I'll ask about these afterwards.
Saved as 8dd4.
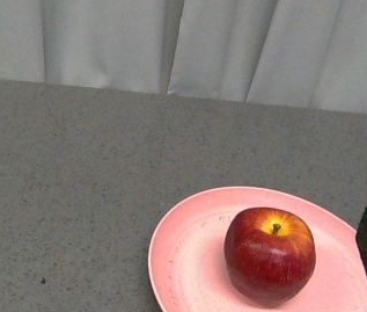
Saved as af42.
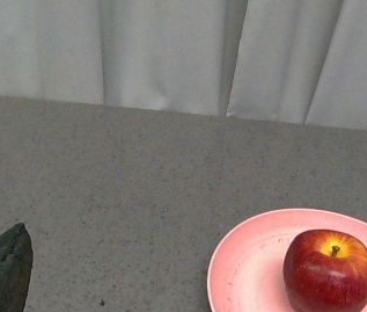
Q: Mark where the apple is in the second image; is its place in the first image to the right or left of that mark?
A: left
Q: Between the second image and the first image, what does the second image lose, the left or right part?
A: right
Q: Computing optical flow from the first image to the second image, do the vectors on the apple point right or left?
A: right
